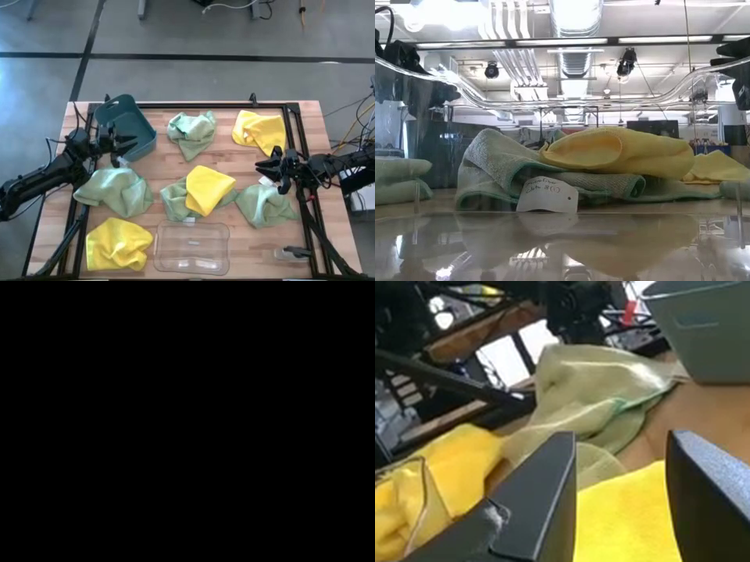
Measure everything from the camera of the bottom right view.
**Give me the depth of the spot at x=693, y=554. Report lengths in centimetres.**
about 9.0 centimeters

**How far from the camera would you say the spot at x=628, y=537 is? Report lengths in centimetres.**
about 30.9 centimeters

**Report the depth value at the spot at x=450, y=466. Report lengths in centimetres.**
about 65.1 centimeters

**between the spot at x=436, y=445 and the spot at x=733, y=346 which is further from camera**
the spot at x=436, y=445

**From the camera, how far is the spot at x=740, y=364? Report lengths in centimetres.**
about 54.0 centimeters

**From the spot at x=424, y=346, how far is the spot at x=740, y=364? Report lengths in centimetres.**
about 173.5 centimeters

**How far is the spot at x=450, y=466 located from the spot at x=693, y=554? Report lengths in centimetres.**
about 58.3 centimeters

